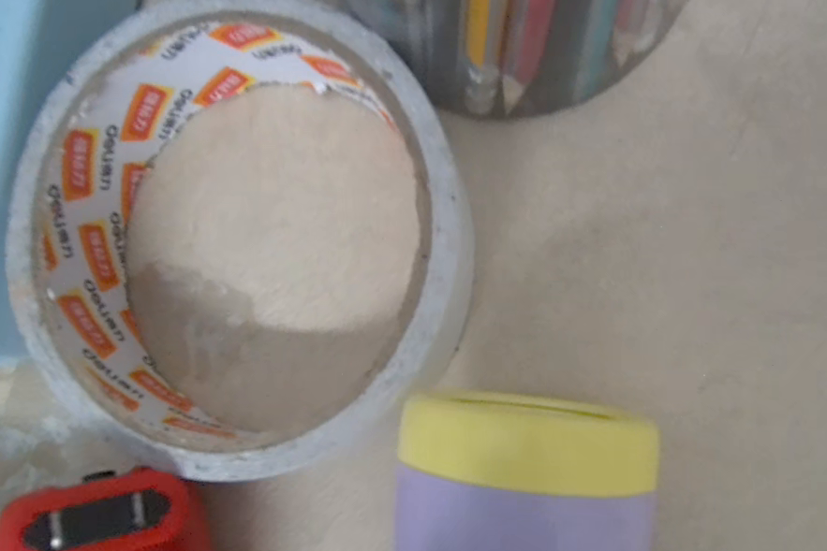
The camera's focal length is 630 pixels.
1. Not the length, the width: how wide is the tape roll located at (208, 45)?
Roughly 0.092 metres.
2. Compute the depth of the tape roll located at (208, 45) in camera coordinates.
The tape roll located at (208, 45) sits about 0.132 metres away.
